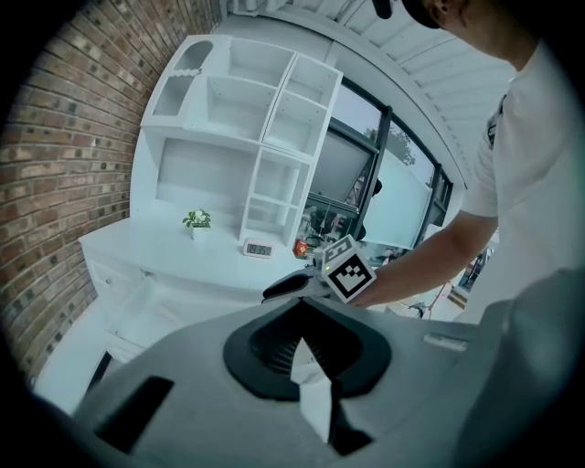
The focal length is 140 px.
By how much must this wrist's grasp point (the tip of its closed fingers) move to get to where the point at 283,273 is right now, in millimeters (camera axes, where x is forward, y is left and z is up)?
(452, 54, -119)

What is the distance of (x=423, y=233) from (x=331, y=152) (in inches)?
97.48

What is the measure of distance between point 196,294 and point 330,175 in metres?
1.601

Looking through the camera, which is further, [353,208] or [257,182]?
[353,208]

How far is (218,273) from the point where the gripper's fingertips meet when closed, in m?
0.440

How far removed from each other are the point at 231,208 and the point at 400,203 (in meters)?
2.285

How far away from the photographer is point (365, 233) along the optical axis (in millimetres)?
1696

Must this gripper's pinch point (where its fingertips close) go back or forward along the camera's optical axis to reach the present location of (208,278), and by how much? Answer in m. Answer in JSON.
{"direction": "forward", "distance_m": 0.294}

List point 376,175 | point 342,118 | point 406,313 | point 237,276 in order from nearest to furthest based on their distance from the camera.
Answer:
point 237,276
point 406,313
point 342,118
point 376,175

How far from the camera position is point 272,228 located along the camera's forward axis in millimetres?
975

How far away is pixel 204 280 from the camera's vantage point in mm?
388

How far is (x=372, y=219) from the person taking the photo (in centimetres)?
172.9

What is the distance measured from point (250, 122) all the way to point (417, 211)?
2812 mm

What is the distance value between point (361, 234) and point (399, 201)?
2.937 ft

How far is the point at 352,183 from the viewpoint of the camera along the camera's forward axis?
159.9cm

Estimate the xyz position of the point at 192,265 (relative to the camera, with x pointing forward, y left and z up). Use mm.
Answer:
(426, 370, -120)

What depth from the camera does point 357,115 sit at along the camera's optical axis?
1273 mm

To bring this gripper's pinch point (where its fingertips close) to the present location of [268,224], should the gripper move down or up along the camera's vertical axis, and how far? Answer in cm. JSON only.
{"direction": "up", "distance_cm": 11.1}

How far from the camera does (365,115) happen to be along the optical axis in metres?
1.292

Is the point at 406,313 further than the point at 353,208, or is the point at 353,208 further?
the point at 353,208

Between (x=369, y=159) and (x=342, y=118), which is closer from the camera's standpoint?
(x=342, y=118)

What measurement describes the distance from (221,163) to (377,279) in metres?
1.043

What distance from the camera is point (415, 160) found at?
1690 mm

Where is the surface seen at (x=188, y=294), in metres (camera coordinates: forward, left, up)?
(0.422, 0.401, -0.236)

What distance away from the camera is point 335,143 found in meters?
1.361

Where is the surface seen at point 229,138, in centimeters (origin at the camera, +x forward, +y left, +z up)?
(57.3, 32.3, 47.0)

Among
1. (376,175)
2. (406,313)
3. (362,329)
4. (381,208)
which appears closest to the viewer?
(362,329)
